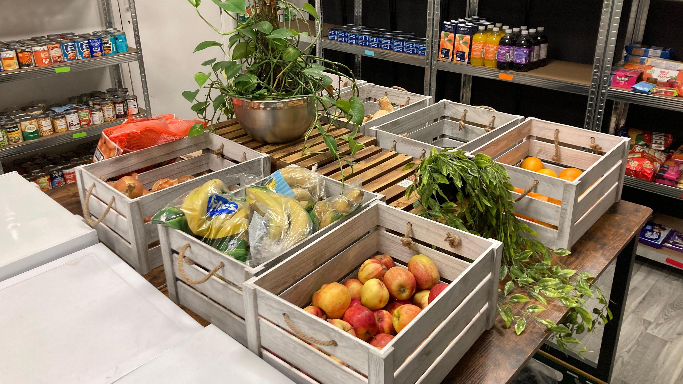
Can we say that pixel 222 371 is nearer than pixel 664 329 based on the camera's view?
Yes

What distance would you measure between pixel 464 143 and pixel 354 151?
62 cm

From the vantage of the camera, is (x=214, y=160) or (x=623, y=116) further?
(x=623, y=116)

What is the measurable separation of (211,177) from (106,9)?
269 cm

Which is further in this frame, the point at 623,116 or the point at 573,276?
the point at 623,116

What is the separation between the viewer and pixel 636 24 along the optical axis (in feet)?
9.02

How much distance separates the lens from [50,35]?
10.3 ft

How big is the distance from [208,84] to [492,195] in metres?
3.20

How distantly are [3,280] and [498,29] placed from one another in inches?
107

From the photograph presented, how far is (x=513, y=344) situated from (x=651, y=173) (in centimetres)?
196

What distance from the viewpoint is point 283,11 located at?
6.74 ft

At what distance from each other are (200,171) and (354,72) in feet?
8.59

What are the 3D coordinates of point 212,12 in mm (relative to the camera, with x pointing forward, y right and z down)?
(4312, -1055, -1477)

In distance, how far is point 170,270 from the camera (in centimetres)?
124

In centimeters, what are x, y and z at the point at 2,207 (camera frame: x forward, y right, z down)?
(143, -93, 4)

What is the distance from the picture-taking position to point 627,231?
62.1 inches

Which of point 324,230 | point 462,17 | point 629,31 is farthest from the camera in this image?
point 462,17

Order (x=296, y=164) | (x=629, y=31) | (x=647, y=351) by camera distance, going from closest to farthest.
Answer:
(x=296, y=164)
(x=647, y=351)
(x=629, y=31)

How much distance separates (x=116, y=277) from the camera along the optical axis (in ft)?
4.01

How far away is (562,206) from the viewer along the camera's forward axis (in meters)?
1.38

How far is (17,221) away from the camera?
54.1 inches

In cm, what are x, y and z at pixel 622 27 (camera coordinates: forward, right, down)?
(282, 150, -88)

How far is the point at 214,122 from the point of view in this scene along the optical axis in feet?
13.7
